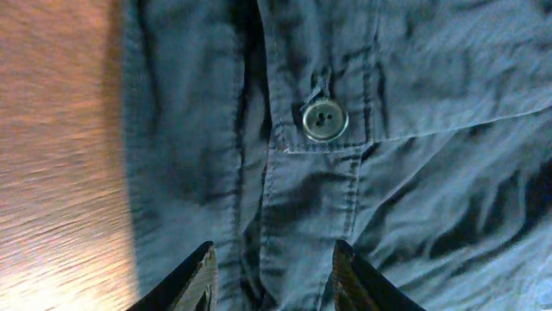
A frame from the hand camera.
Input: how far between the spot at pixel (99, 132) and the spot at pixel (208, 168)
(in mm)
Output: About 38 mm
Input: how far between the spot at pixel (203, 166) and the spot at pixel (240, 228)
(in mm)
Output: About 31 mm
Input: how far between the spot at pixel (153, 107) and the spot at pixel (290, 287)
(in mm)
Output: About 94 mm
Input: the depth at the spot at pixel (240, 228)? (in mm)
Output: About 117 mm
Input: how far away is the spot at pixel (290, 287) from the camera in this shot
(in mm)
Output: About 125 mm
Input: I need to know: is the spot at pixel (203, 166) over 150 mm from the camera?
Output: No
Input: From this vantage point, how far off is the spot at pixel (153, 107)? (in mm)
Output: About 96 mm
